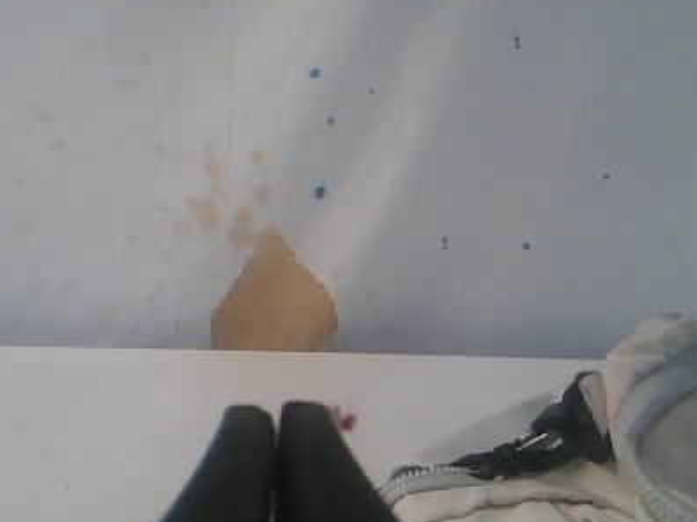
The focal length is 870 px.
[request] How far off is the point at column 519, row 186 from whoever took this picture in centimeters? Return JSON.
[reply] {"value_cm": 78.3}
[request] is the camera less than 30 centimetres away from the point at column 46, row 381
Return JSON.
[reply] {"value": false}
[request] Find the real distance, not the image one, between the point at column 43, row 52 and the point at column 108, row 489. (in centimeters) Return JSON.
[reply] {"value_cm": 36.4}
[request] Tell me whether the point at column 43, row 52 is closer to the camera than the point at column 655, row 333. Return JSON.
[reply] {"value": false}
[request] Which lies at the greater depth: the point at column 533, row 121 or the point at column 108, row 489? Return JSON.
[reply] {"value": "point at column 533, row 121"}
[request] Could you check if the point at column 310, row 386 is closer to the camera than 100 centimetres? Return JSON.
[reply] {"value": true}
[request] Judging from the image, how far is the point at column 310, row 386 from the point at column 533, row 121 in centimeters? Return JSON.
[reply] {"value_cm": 29.6}
